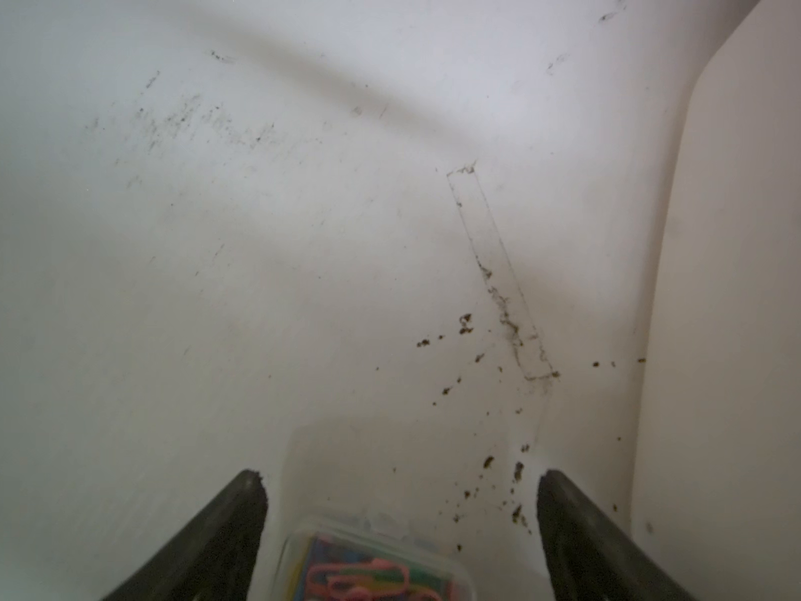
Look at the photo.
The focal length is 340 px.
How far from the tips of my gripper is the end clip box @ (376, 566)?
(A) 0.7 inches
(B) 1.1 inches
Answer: (B)
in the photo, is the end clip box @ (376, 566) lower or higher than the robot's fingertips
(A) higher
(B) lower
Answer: (B)
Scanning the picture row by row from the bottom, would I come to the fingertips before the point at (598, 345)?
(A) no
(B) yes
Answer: (B)
